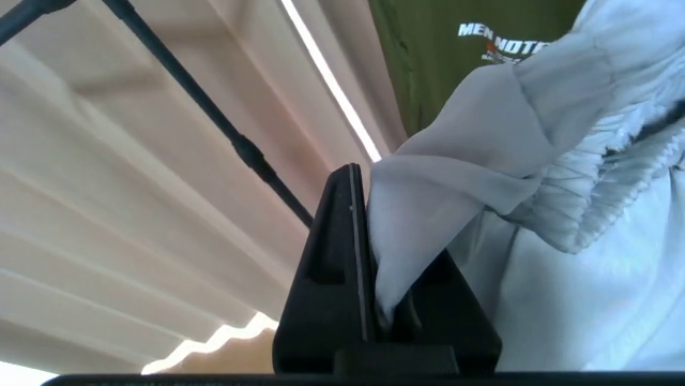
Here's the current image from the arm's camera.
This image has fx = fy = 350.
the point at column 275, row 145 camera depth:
80.1 centimetres
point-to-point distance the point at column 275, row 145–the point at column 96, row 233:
53.1 centimetres
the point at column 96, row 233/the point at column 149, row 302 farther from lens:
The point at column 149, row 302
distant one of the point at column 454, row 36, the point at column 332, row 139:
The point at column 332, row 139
